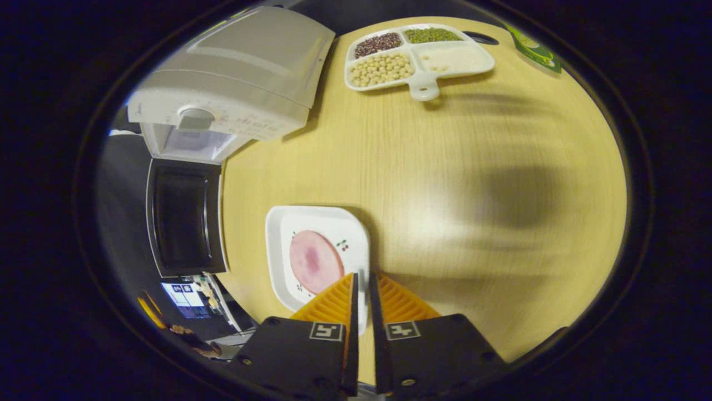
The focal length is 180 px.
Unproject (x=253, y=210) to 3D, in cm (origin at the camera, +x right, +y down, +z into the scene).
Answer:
(-18.2, 1.3, 27.5)

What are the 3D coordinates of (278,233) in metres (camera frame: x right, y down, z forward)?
(-0.101, 0.043, 0.212)

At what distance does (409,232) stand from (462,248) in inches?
1.70

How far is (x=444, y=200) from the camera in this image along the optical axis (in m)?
0.115

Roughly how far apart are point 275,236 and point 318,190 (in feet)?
0.312

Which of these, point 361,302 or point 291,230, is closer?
point 361,302

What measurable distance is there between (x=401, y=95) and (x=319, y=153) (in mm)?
108

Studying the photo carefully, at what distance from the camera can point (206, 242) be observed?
0.352 meters

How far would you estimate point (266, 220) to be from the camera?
20.1 centimetres

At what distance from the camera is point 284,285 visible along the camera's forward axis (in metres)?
0.211

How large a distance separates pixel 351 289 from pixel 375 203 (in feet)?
0.260

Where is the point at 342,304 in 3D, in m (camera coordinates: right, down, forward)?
(-0.009, 0.071, 0.095)

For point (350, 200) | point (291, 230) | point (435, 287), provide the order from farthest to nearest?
point (291, 230) > point (350, 200) > point (435, 287)

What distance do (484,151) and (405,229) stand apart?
8.9 cm

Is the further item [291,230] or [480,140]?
[291,230]

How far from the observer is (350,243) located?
0.510 feet

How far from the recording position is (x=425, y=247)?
12.2 centimetres

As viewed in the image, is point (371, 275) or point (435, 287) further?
point (371, 275)

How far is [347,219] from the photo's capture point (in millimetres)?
153

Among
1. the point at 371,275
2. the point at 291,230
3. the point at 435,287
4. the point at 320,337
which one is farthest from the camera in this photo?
the point at 291,230

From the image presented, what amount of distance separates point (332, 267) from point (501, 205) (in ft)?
0.511

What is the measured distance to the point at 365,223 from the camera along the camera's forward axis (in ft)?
0.494

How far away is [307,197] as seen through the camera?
191 millimetres
